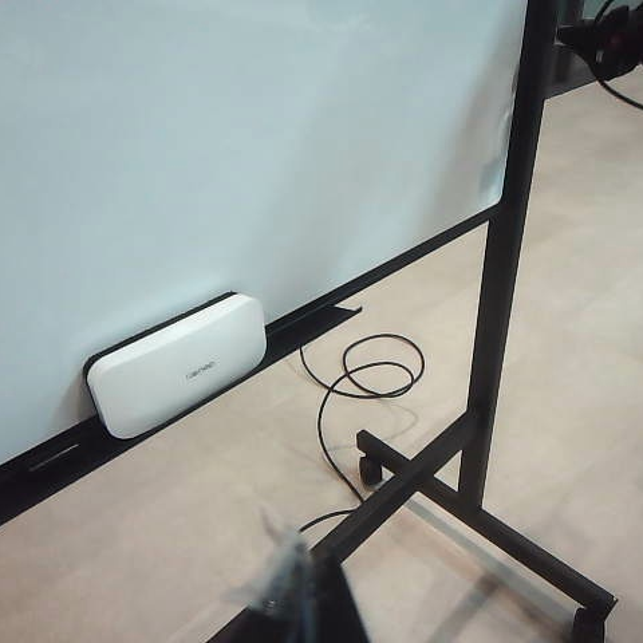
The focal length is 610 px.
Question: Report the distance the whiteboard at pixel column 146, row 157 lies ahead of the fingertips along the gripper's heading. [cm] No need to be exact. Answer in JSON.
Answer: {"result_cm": 30}

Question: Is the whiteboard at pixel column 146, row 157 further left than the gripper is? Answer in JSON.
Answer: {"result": true}

